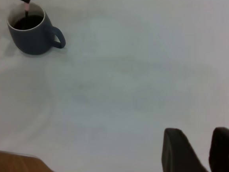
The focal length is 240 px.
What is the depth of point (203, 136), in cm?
48.7
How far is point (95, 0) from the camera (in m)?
0.682
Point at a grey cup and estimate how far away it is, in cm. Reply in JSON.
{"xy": [33, 41], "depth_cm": 53.9}
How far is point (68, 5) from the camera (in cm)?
67.1
